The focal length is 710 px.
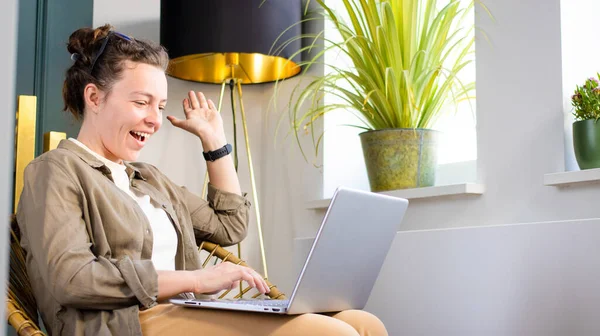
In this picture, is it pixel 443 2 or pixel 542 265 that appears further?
pixel 443 2

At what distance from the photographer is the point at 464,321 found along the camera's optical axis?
1.99 metres

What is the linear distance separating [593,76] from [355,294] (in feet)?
3.65

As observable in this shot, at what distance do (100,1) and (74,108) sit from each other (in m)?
1.20

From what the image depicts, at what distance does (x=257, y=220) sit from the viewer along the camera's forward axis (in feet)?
9.29

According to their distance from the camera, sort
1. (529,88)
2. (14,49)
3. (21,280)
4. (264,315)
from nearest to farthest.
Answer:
(14,49) → (264,315) → (21,280) → (529,88)

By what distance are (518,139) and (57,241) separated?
139 cm

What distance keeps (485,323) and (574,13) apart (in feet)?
3.07

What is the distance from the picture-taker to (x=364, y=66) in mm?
2514

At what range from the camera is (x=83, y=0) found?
102 inches

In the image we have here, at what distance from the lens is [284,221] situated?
9.90 ft

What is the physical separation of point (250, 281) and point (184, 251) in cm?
38

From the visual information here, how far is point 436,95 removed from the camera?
2459mm

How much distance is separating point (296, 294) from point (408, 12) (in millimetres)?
1472

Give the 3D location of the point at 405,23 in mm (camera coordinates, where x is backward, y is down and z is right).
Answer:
(-2459, -500, 365)

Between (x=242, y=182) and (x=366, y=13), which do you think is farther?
(x=242, y=182)

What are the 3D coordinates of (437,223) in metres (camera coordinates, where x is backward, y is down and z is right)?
(-2.37, 0.19, 0.46)

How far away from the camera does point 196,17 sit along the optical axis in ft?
8.64

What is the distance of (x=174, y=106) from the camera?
9.82ft

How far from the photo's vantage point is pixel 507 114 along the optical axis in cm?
218

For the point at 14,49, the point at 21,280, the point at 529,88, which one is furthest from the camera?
the point at 529,88

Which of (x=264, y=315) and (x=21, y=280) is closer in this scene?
(x=264, y=315)

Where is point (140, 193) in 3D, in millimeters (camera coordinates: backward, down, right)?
(-1713, 62, -385)
